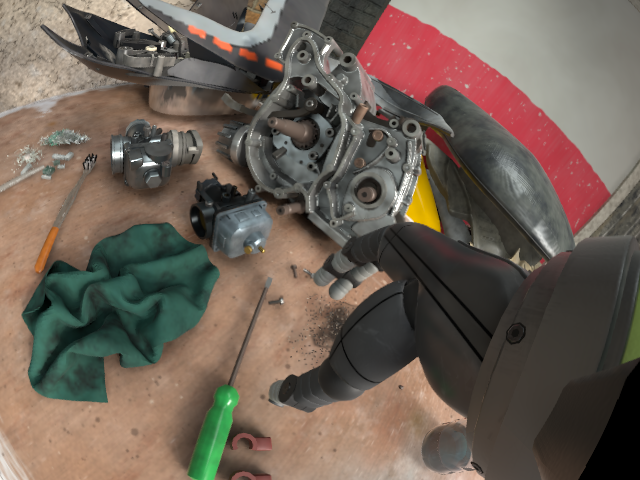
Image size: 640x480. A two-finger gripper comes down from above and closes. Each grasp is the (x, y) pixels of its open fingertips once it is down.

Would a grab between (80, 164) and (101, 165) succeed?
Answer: Yes

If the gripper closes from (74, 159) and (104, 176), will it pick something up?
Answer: Yes

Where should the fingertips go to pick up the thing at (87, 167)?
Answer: [[79, 164], [101, 167]]

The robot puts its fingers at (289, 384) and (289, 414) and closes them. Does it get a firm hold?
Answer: No

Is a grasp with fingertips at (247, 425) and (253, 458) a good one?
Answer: Yes

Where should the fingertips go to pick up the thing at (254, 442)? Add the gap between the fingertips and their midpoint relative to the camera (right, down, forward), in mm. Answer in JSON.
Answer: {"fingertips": [[220, 441], [276, 441]], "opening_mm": 45, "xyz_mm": [-54, 154, 161]}

